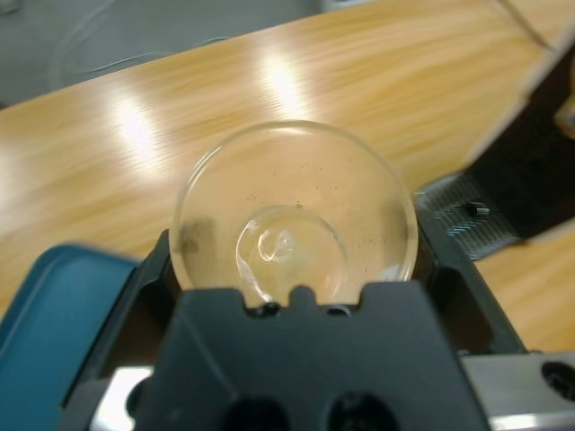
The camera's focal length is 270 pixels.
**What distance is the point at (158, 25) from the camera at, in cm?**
152.2

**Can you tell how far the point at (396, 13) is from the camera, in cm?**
40.5

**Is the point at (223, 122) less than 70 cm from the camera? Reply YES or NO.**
YES.

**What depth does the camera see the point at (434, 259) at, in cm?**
8.7

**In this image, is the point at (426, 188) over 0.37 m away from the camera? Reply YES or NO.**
NO.

